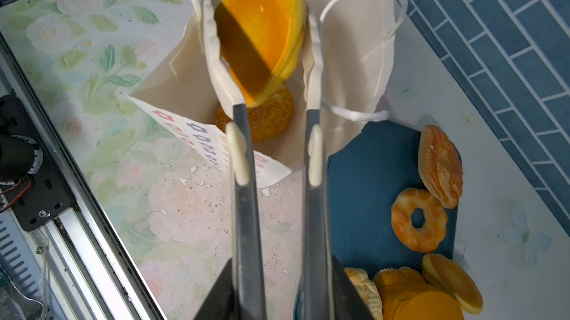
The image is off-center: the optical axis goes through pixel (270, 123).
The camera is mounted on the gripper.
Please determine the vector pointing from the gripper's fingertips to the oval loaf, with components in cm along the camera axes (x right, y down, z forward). (28.9, -0.2, 31.3)
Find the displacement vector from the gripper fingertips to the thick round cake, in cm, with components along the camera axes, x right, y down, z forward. (-0.9, -11.0, 3.8)
